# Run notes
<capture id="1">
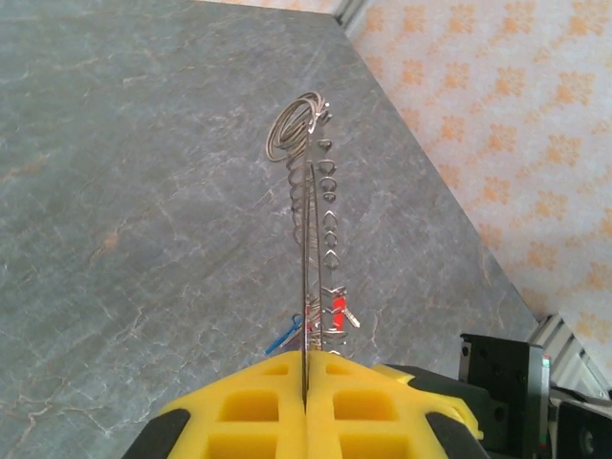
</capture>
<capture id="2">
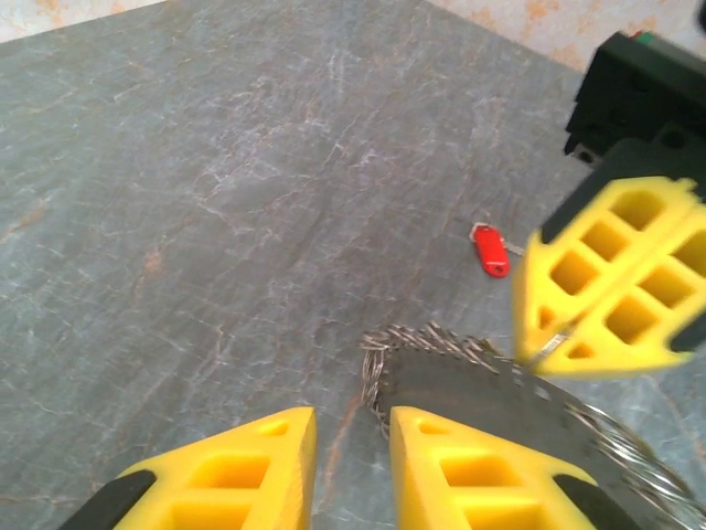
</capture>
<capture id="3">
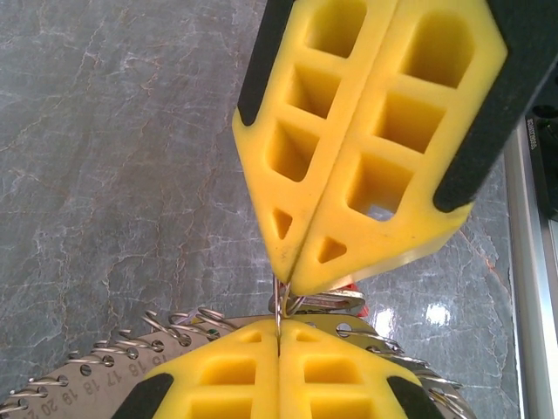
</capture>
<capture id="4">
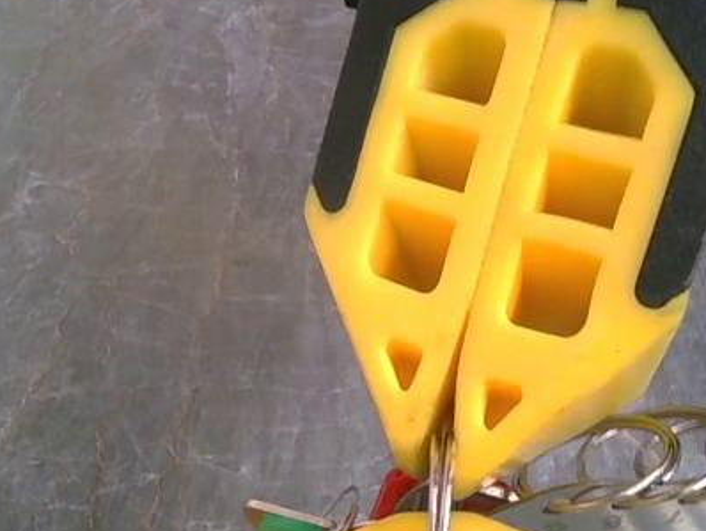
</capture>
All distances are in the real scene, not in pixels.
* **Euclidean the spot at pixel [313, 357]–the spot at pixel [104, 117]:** 17.7cm.
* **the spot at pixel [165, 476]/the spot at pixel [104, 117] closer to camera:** The spot at pixel [165, 476].
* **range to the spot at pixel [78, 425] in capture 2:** 23.2cm.
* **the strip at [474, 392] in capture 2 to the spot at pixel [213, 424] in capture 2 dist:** 16.1cm.
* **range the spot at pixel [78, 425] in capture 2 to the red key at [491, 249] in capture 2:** 29.6cm.
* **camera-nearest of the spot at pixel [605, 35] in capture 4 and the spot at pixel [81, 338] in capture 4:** The spot at pixel [605, 35] in capture 4.
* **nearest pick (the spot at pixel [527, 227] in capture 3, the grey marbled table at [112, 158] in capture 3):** The grey marbled table at [112, 158] in capture 3.
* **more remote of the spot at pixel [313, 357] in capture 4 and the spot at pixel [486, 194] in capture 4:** The spot at pixel [313, 357] in capture 4.
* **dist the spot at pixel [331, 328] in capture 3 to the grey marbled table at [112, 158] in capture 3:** 19.1cm.
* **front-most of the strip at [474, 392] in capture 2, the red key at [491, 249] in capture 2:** The strip.
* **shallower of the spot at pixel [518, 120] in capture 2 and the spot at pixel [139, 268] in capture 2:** The spot at pixel [139, 268] in capture 2.
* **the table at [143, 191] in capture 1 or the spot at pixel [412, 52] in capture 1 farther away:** The spot at pixel [412, 52] in capture 1.
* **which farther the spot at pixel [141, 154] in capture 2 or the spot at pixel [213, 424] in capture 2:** The spot at pixel [141, 154] in capture 2.
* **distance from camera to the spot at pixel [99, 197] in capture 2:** 33.2cm.
